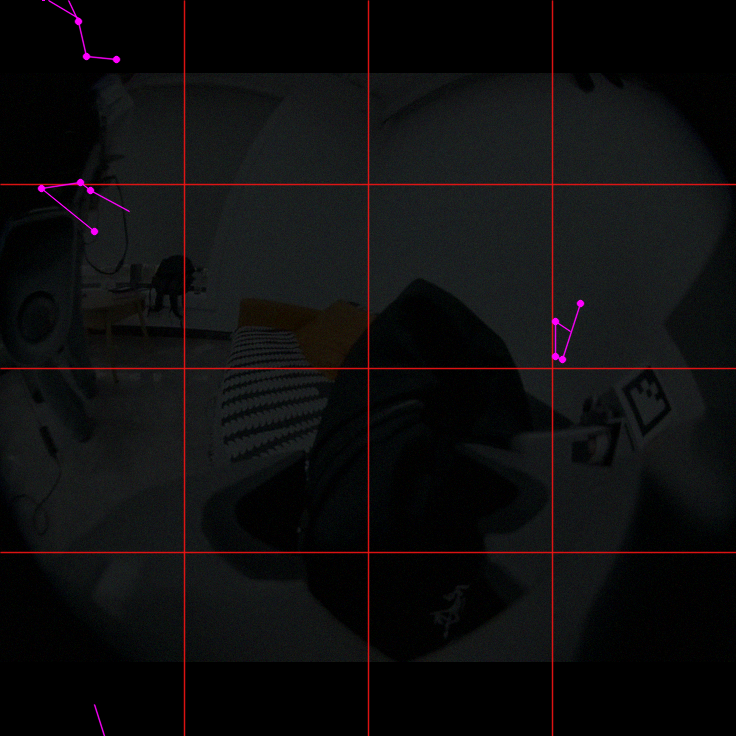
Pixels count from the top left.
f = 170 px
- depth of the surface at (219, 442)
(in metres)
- 0.28 m.
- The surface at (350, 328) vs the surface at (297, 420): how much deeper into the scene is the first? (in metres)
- 0.33 m.
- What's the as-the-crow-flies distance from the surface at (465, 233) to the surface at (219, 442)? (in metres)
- 0.99 m.
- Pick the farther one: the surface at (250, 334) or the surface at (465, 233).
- The surface at (250, 334).
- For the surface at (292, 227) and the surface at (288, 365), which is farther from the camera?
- The surface at (292, 227).
